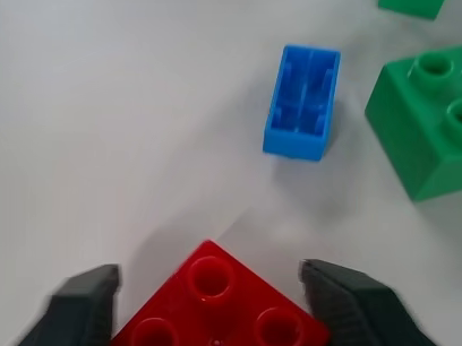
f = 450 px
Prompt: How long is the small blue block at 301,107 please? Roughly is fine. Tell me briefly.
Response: A ruler laid along the small blue block at 301,107 would read about 3 cm.

